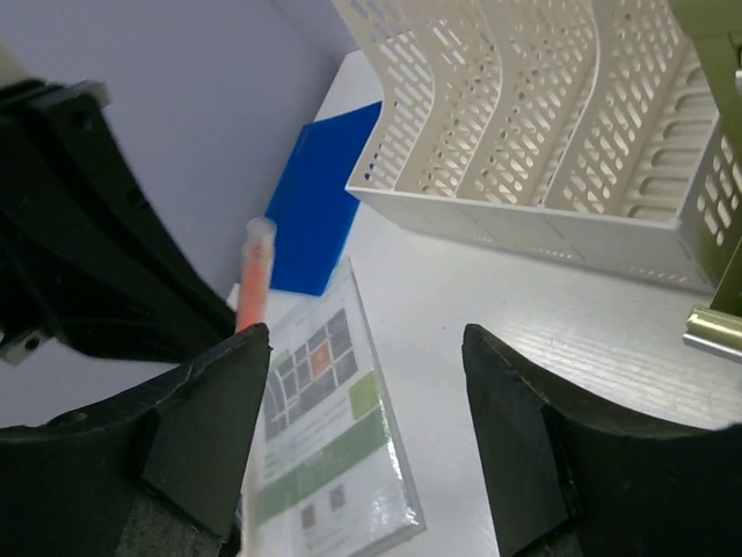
The sideways correction needed to align the end effector with the pen is 1.4 in left.
The fingertips would draw even with the pen after a forward move of 0.4 in.
